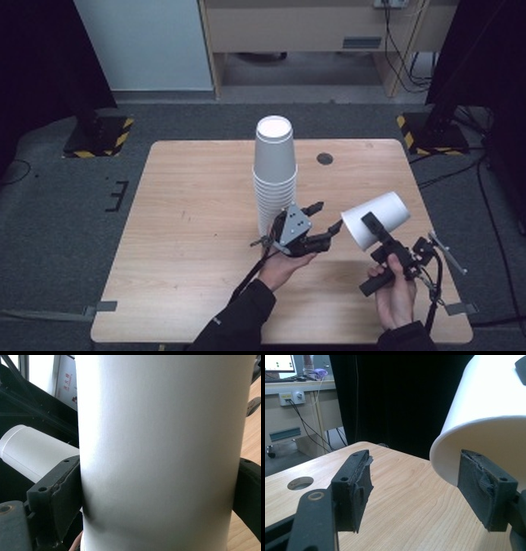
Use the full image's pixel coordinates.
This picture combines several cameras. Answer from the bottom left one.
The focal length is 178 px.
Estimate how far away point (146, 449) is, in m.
0.06
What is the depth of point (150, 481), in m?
0.06
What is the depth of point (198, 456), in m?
0.06
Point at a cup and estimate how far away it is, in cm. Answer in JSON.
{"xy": [158, 449], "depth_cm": 6.0}
